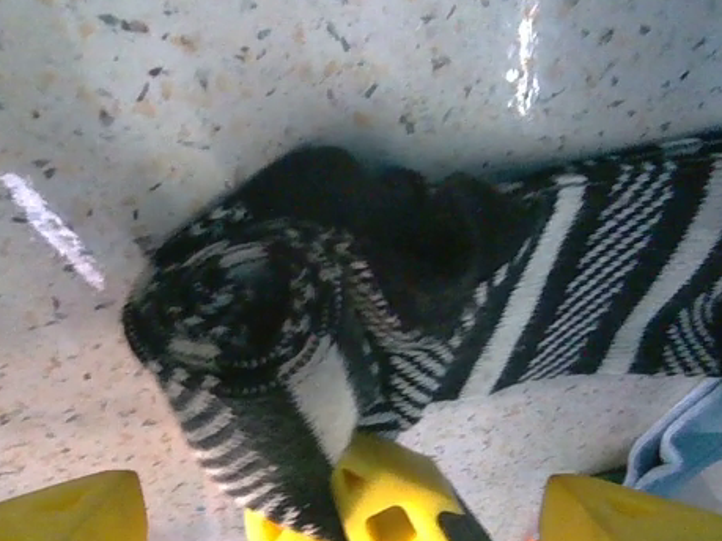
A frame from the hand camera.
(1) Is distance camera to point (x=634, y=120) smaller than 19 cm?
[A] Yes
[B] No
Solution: A
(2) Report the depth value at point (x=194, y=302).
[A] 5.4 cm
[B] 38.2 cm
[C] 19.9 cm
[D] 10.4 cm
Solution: D
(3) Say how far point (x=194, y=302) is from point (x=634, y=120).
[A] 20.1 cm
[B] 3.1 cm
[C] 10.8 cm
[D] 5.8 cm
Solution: C
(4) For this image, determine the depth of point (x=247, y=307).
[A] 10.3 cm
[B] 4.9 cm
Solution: A
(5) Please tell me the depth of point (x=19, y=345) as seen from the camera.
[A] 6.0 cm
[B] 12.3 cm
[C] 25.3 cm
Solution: B
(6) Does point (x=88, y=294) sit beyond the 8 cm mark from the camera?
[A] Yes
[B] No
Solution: A
